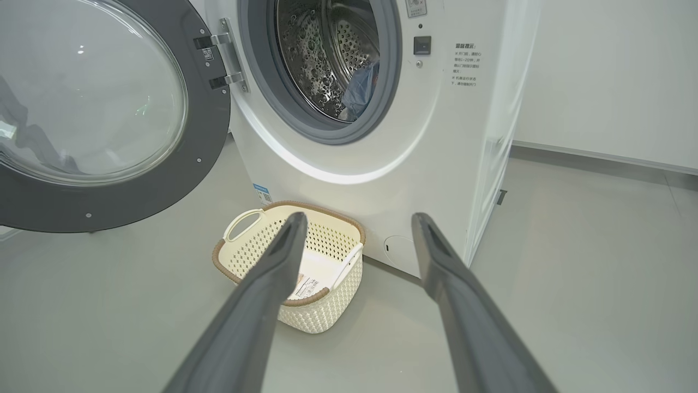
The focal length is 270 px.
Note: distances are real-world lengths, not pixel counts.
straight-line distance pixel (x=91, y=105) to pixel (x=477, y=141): 578 mm
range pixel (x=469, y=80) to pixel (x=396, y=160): 162 mm
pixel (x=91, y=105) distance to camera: 396 mm
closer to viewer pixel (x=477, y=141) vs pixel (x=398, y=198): pixel (x=477, y=141)
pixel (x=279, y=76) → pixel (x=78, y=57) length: 319 mm
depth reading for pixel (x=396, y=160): 449 mm
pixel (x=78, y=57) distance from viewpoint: 364 mm
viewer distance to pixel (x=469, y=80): 319 mm
